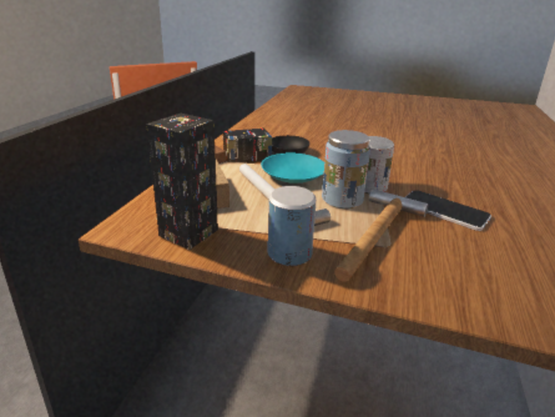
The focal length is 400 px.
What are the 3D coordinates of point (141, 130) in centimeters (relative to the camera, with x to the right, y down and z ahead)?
(-38.7, -22.3, 110.2)

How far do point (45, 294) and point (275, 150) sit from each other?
0.628 meters

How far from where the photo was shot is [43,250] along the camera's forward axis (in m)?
0.851

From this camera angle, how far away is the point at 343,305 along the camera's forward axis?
57.9 cm

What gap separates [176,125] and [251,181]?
1.014ft

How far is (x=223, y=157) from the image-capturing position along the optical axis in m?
0.993

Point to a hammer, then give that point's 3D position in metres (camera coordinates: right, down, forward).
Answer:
(377, 230), at (0.171, 0.036, 0.699)

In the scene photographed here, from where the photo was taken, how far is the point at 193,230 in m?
0.663

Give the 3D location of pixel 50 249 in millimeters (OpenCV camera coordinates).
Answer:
(-501, 88, 870)

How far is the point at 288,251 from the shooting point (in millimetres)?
627

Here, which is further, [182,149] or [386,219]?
[386,219]

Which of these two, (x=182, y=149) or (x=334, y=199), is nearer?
(x=182, y=149)

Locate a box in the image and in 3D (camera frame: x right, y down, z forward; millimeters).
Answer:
[183,177], at (-143, -48, 603)

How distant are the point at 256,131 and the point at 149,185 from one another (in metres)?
0.398

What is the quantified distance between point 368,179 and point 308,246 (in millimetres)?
284

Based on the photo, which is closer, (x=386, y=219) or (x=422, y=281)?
(x=422, y=281)

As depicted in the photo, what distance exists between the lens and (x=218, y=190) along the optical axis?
0.775 meters

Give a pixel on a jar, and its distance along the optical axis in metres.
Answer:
(346, 169), 0.761 metres

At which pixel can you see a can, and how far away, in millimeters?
(291,225), 604 millimeters

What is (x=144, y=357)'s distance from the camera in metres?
1.367

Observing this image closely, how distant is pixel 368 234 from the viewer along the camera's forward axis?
0.685 metres
